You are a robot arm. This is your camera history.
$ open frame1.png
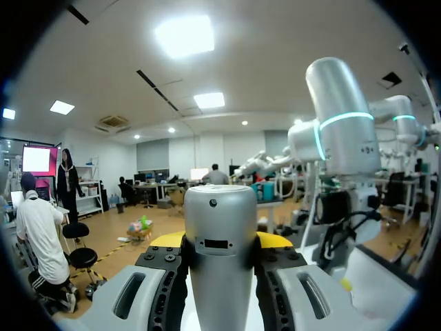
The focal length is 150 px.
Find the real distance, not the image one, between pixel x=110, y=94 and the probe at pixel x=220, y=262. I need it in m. 3.12 m
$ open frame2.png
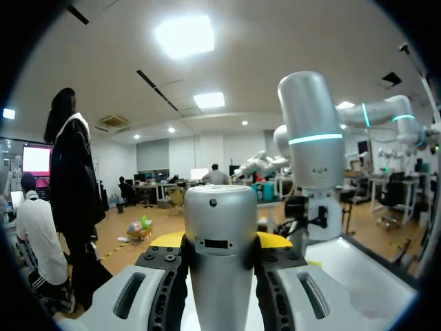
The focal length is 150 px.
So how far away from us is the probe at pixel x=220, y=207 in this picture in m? 0.08 m
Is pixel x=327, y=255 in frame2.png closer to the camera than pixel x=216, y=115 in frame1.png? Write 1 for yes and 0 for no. 1
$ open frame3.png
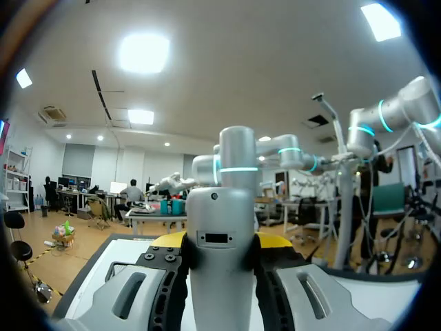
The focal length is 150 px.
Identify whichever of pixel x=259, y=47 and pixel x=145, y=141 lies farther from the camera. Pixel x=145, y=141
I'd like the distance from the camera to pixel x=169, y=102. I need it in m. 2.44 m
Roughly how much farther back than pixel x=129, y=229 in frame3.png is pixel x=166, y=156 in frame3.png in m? 1.96 m
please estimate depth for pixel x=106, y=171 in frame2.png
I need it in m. 3.73 m
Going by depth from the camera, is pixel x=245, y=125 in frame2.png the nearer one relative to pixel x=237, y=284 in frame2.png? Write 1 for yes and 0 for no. 0
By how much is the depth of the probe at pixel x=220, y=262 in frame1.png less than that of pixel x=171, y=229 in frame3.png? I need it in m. 3.36 m
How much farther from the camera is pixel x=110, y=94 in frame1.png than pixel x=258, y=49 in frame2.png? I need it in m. 0.40 m
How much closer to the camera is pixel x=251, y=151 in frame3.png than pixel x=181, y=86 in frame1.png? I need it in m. 1.91 m
